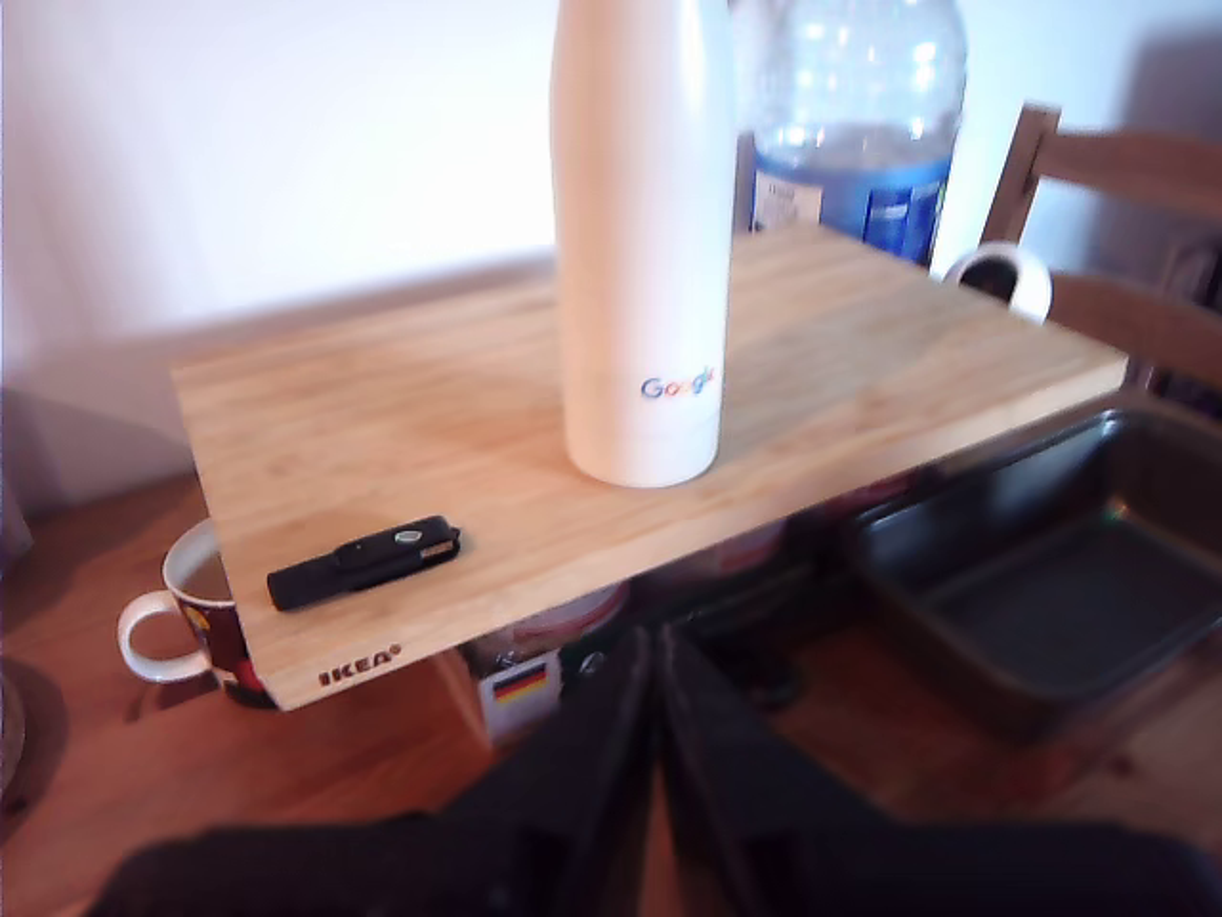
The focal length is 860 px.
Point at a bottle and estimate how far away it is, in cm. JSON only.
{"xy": [642, 67], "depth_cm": 29.9}
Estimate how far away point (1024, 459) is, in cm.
53.9
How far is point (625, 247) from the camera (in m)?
0.321
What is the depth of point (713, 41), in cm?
30.6
